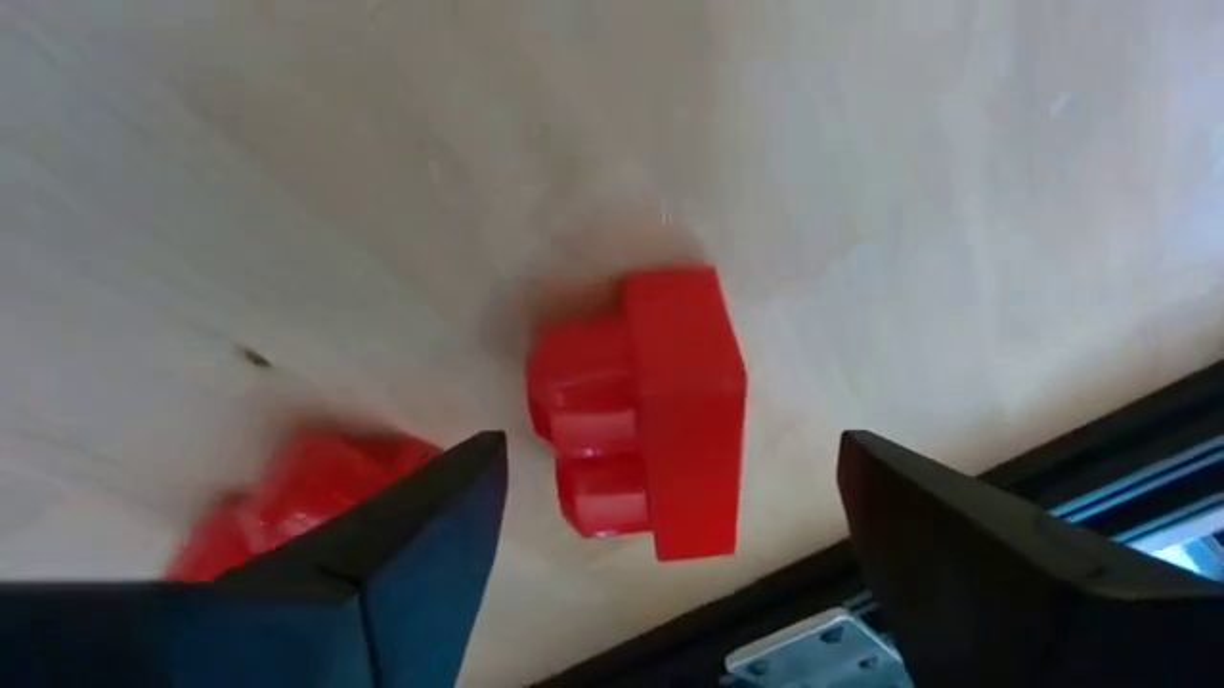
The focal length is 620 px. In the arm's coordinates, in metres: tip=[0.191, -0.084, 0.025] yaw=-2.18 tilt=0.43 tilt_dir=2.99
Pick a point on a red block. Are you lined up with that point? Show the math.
Red block: at (639, 415)
Spot straight below the gripper: (669, 423)
Gap right in the picture: about -0.005 m
Gap up in the picture: about 0.002 m
Picture right, in the arm's axes = (cos(yaw), sin(yaw)) = (cos(-2.18), sin(-2.18)) = (-0.572, -0.820)
Picture up, in the arm's axes = (-sin(yaw), cos(yaw)) = (0.820, -0.572)
Move = gap right * picture right + gap up * picture up = -0.005 * (-0.572, -0.820) + 0.002 * (0.820, -0.572) = (0.004, 0.003) m
New position = tip + move = (0.191, -0.084) + (0.004, 0.003) = (0.195, -0.081) m
Distance to move = sqrt(0.004^2 + 0.003^2) = 0.005 m
Lined up (within 0.02 m)? 0.005 < 0.02, so yes
